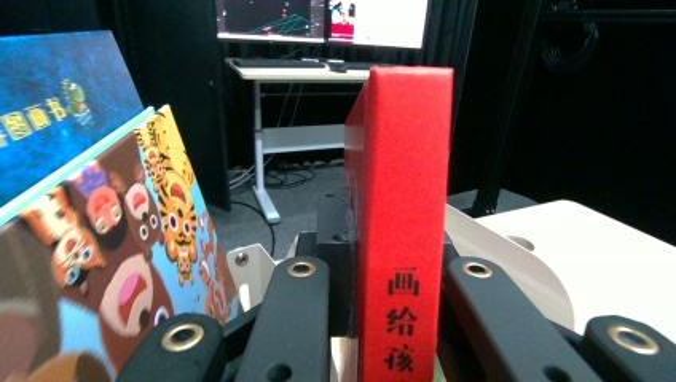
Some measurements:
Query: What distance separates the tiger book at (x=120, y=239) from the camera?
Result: 11.5 cm
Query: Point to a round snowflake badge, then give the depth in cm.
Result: round snowflake badge not visible
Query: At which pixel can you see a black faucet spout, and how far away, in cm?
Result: not in frame
